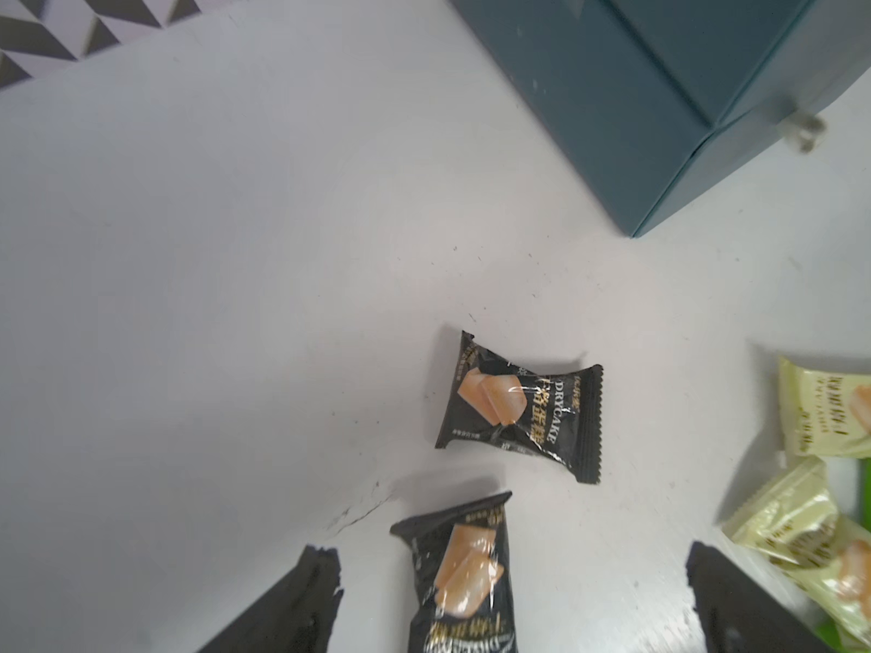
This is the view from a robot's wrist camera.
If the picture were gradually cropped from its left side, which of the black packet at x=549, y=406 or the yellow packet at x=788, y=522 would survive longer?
the yellow packet

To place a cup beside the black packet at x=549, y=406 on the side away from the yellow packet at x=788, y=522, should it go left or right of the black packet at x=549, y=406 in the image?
left

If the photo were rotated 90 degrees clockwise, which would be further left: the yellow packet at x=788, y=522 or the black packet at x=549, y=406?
the yellow packet

